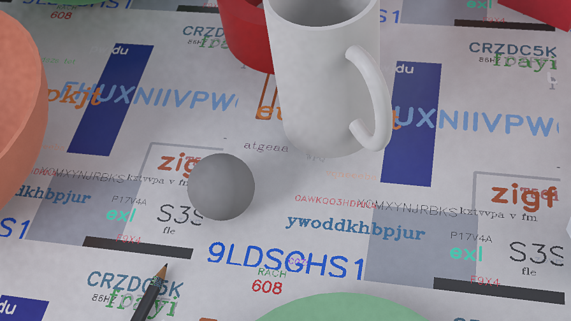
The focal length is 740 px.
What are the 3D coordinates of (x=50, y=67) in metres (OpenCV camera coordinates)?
(-0.180, -0.071, 0.565)

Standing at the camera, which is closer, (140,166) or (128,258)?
(128,258)

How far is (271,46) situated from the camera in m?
0.434

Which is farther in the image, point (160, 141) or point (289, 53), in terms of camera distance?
point (160, 141)

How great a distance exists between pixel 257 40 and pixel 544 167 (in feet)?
0.686

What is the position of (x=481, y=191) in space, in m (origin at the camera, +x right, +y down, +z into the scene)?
(0.122, 0.019, 0.458)

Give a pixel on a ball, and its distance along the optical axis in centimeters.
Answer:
[220,186], 43.4 centimeters

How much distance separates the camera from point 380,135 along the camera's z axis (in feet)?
1.384

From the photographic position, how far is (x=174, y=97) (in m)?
0.533

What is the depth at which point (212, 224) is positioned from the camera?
464mm

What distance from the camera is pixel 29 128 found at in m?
0.430

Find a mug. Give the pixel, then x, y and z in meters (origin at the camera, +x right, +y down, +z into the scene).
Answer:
(329,75), at (0.025, -0.049, 0.423)

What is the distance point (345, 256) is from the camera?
1.445 ft

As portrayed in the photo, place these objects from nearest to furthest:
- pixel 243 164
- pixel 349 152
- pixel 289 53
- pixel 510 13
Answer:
pixel 289 53, pixel 243 164, pixel 349 152, pixel 510 13

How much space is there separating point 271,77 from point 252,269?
0.157 metres

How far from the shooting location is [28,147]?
17.09 inches

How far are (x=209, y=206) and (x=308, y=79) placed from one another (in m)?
0.095

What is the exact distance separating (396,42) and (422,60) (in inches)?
1.02

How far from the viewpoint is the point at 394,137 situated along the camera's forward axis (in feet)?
1.610
